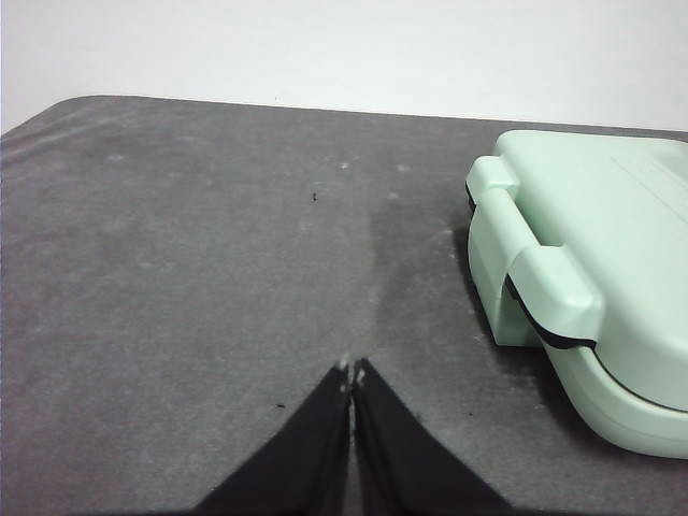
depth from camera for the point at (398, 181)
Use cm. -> ~50.0 centimetres.
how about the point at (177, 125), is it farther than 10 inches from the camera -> Yes.
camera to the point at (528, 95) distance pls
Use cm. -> ~68.7 centimetres.
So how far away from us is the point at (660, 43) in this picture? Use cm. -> ~65.3 centimetres.
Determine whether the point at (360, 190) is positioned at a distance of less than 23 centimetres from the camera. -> No.
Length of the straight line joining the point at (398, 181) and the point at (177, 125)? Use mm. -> ~289 millimetres.
